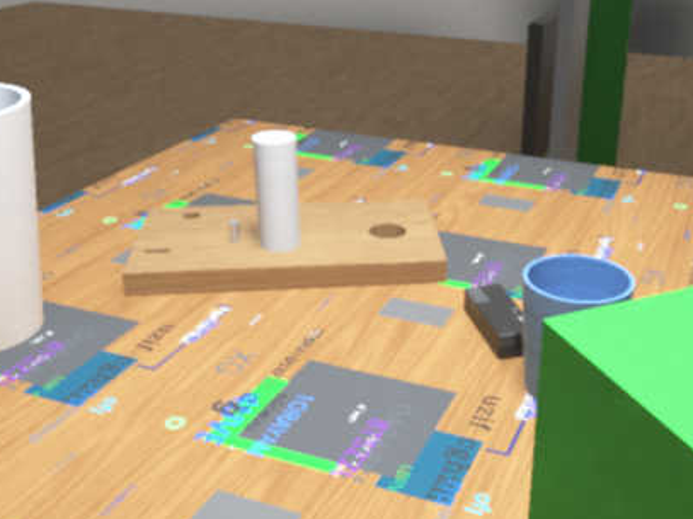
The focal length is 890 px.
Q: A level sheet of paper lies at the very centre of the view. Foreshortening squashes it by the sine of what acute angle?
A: 25 deg
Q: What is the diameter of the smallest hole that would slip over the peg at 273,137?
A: 0.023 m
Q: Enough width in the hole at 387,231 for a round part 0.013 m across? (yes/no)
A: yes
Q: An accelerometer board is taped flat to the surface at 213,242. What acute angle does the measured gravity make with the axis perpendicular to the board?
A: 0 deg
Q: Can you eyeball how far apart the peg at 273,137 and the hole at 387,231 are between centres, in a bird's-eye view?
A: 0.063 m
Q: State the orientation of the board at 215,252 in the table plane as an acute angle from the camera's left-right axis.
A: 2 deg
